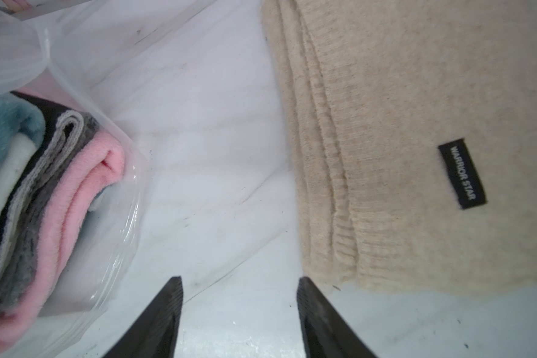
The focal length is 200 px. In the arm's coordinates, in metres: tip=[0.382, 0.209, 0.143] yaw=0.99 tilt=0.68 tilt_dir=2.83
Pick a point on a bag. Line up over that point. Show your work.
Bag: at (81, 196)
Going straight down, the gripper lands at: (265, 249)
Offset right in the picture ≈ -0.199 m
Offset up in the picture ≈ 0.051 m
Picture right, in the arm's axes = (cos(yaw), sin(yaw)) = (cos(0.99), sin(0.99)) = (0.549, 0.836)
Picture up, in the arm's axes = (-sin(yaw), cos(yaw)) = (-0.836, 0.549)
Move = offset right × picture right + offset up × picture up = -0.199 × (0.549, 0.836) + 0.051 × (-0.836, 0.549) = (-0.152, -0.138) m
New position = tip + move = (0.382, 0.209) + (-0.152, -0.138) = (0.230, 0.071) m
Length of the move = √((-0.152)² + (-0.138)²) = 0.205 m
Already lined up (within 0.02 m)? 0.205 ≥ 0.02, so no
